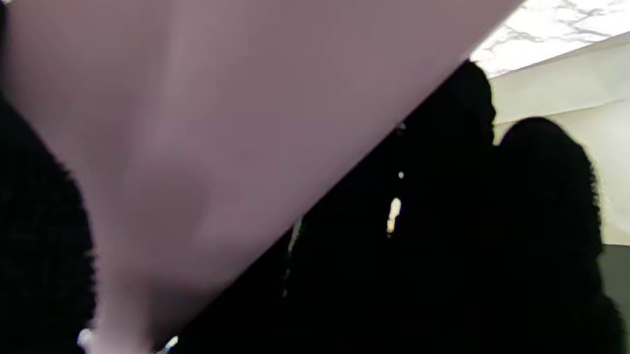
[request] Estimate the distance between the camera and the spot at pixel column 589, row 69. (in centimetres) Number only.
[reply] 56.0
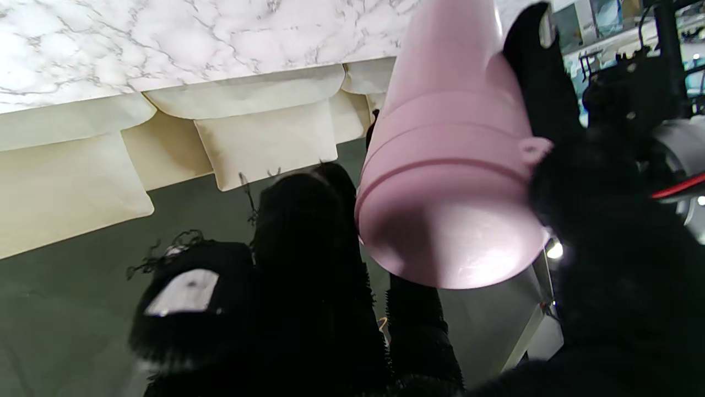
[request] Estimate the distance between the camera and the spot at pixel column 157, row 175. (in centimetres) Number only.
[reply] 54.1
